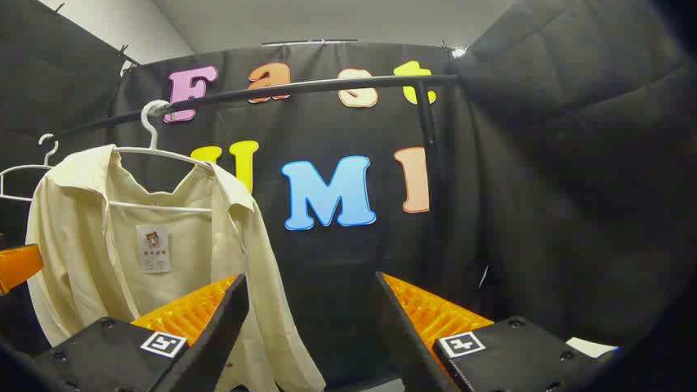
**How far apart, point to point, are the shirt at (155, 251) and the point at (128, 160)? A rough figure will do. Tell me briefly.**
Estimated: 889 millimeters.

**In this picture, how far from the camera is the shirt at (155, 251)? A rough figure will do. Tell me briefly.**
Close to 316 millimeters.

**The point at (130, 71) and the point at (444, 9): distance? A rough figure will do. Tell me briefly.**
Somewhere around 2914 millimeters.

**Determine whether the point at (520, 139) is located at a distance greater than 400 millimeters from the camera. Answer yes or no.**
yes

